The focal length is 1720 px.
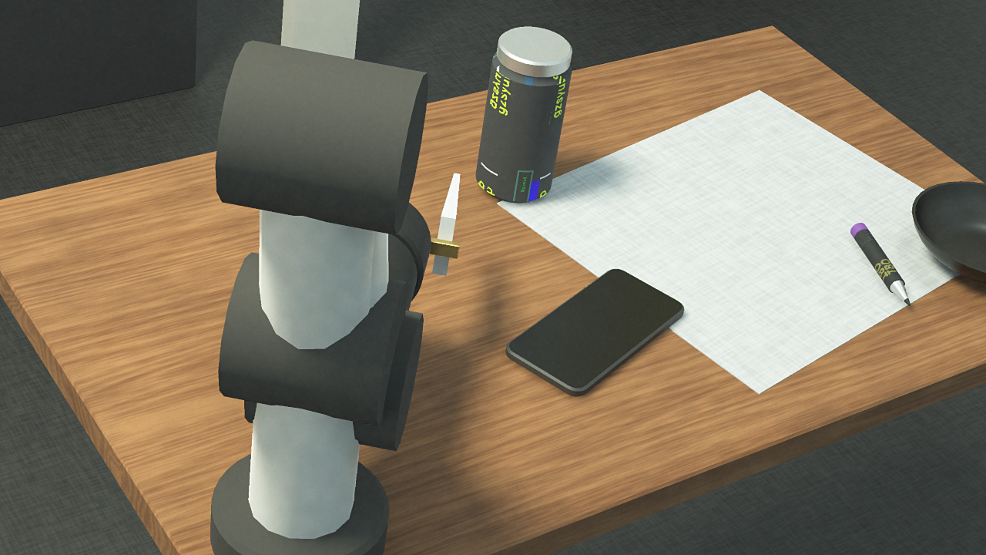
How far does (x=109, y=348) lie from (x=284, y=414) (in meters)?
0.28

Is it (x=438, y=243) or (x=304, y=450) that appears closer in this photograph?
(x=304, y=450)

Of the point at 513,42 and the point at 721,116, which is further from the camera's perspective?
the point at 721,116

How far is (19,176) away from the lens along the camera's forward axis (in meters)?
2.70

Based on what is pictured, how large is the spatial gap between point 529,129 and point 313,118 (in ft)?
1.87

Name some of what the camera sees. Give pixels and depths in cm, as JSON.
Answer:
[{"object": "jar", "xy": [524, 114], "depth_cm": 143.0}]

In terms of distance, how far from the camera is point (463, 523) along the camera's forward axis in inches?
46.42

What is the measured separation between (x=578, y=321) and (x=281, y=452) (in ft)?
1.20

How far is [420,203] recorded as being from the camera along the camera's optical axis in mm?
1475

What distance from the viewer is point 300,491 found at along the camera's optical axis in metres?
1.07

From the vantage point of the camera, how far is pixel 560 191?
1.51m

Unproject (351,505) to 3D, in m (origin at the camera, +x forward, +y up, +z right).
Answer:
(1.121, -0.149, -0.092)

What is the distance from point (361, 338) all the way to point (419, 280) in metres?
0.22

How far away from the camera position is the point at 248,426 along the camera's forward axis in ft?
4.03

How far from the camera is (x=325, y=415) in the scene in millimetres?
1038

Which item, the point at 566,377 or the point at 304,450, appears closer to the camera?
the point at 304,450

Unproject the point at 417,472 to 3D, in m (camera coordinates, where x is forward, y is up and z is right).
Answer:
(1.212, -0.138, -0.053)

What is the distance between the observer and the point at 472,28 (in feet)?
10.71
